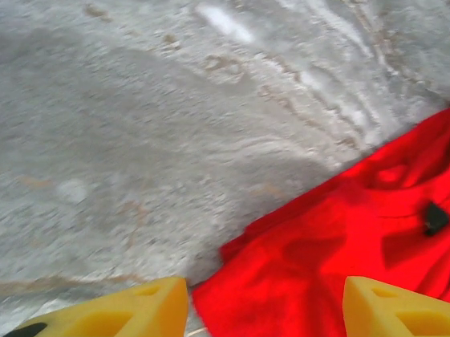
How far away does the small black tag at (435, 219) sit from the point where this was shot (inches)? I'd estimate 6.8 inches.
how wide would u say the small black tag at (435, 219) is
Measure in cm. 1.3 centimeters or so.
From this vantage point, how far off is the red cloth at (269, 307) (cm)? Depth: 14.3 centimeters.
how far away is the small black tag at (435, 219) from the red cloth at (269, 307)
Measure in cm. Just about 10.3 centimeters.
